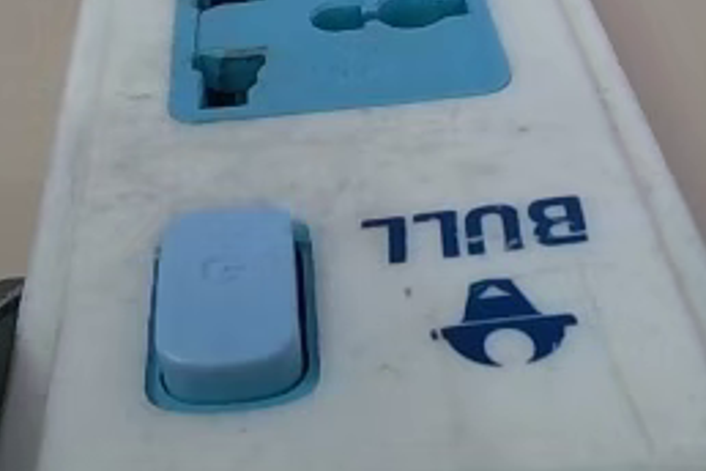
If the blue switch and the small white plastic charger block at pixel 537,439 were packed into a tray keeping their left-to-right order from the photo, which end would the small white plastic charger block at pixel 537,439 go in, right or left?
right

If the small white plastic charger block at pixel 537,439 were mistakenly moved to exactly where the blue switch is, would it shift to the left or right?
left

